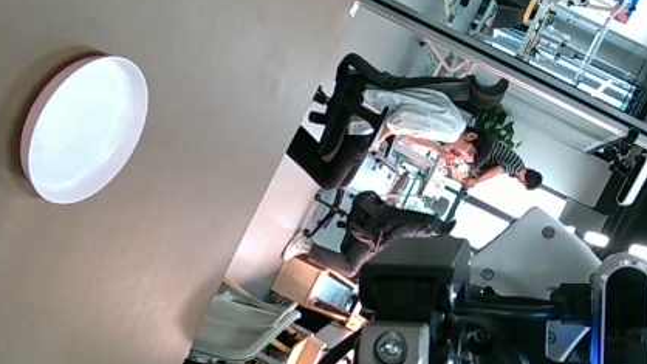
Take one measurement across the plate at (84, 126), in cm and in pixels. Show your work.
Actual span ≈ 17.9 cm
Edge pixels: (42, 195), (124, 60)
Span in the image = √((124 − 42)² + (195 − 60)²) = 158 px
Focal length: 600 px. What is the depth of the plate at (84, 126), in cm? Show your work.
Distance from the camera = focal length × actual span / span in the image = 600 × 17.9 / 158 = 68.0 cm
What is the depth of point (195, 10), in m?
0.798
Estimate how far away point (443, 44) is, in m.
1.266
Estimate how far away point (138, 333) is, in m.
1.102
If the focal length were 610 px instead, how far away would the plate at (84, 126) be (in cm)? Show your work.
Distance from the camera = focal length × actual span / span in the image = 610 × 17.9 / 158 = 69.1 cm
